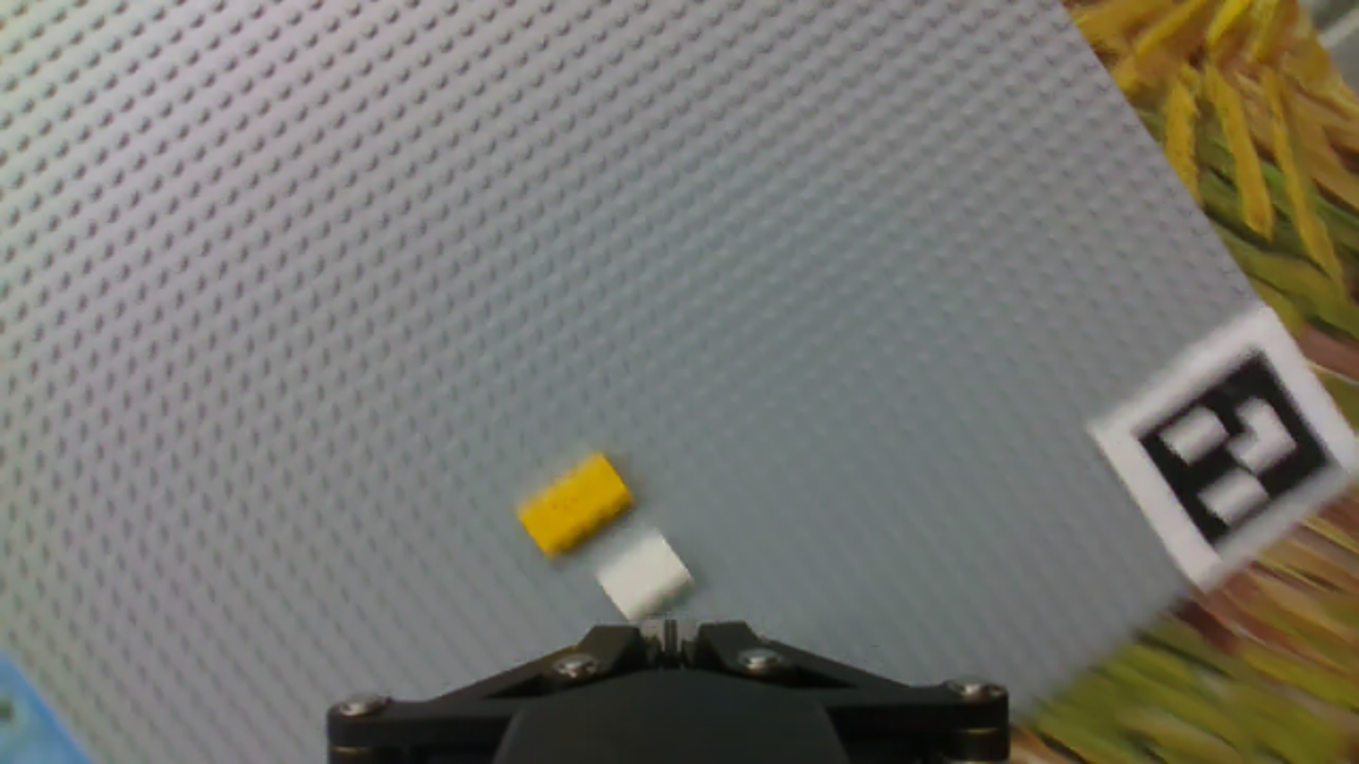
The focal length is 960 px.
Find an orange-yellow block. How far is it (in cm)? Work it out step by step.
Location: (587, 497)
Edges: (534, 536), (618, 476)
Size in pixels = √((618 - 534)² + (536 - 476)²) = 103 px
Actual size ≈ 3.3 cm
Distance = focal length × actual size / size in pixels = 960 × 3.3 / 103 = 30.8 cm
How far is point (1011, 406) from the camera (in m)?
0.316
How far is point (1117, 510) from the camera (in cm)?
31.8
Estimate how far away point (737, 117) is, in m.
0.310
